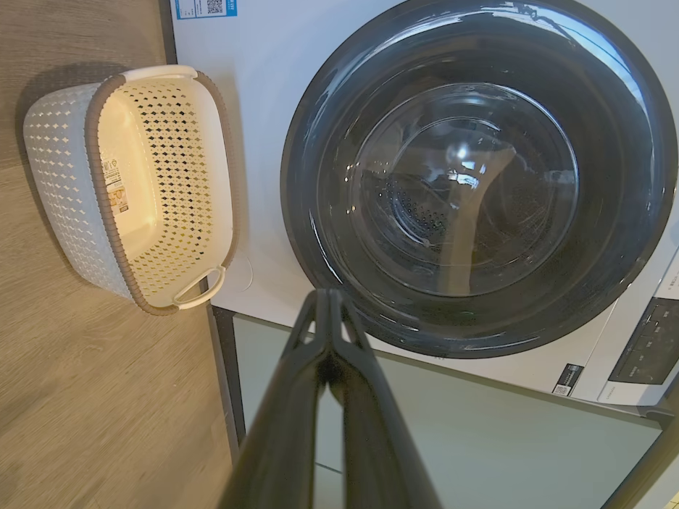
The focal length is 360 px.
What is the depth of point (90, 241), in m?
0.385
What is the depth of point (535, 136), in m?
0.471
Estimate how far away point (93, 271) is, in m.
0.423
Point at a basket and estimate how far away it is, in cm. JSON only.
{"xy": [121, 134], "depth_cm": 54.8}
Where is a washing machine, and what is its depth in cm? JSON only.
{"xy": [511, 161], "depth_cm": 49.3}
